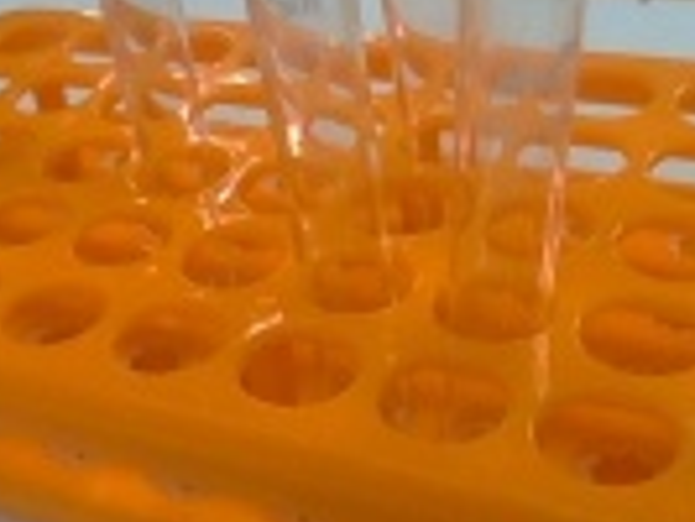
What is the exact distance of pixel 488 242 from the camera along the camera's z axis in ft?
0.59

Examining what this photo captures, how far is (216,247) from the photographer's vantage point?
200 millimetres

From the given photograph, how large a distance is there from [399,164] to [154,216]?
0.05m

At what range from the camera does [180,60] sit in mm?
211

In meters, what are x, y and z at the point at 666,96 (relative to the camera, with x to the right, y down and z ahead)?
(0.058, -0.030, 0.226)

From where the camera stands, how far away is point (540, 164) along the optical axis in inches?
6.95

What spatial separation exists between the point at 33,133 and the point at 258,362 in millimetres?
92

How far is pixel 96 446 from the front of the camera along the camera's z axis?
173 millimetres

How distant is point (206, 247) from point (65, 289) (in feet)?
0.08

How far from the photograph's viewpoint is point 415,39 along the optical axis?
0.20m

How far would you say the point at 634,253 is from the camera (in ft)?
0.63

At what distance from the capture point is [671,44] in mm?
347

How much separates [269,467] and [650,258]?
72mm

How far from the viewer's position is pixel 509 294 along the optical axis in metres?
0.18

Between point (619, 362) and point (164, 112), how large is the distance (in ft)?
0.31

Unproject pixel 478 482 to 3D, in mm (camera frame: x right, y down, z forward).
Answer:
(17, 29, 150)

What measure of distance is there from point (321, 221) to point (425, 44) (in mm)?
40

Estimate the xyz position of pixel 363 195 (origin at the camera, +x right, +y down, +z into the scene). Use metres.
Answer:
(0.002, -0.010, 0.184)
